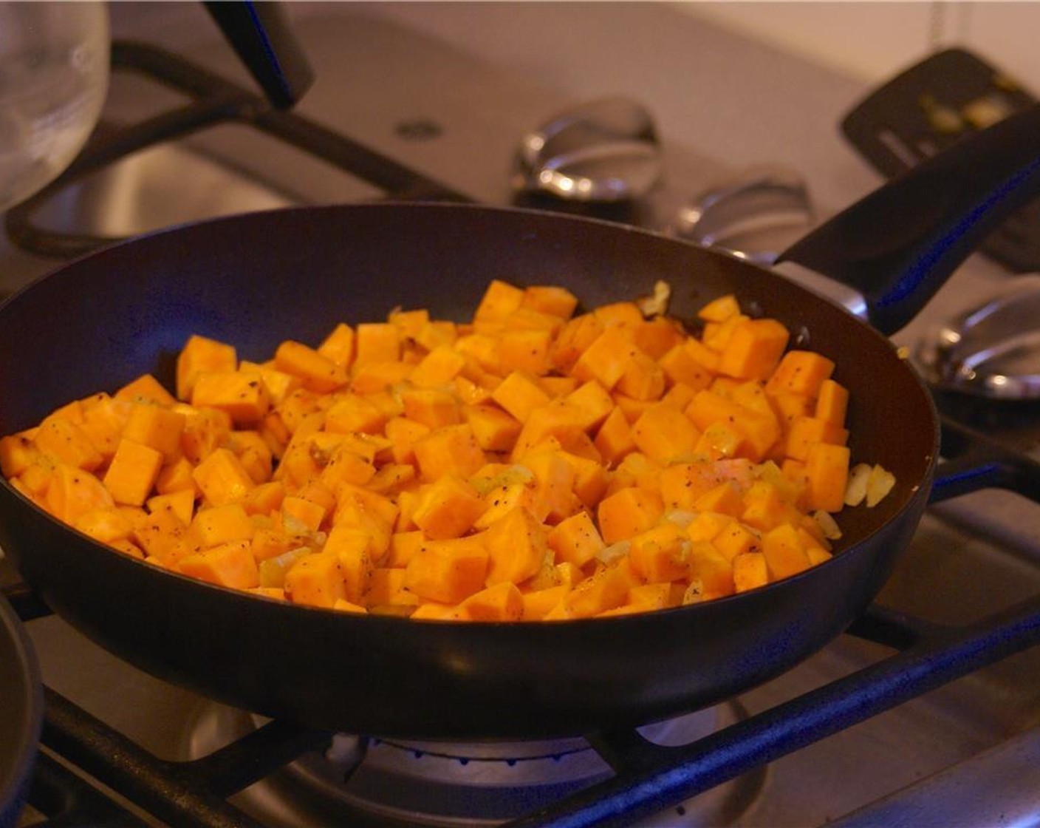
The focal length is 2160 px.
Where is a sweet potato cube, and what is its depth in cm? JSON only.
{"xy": [736, 420], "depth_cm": 60.0}
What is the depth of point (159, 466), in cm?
57.7
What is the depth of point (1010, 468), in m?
0.592
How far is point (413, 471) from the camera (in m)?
0.588
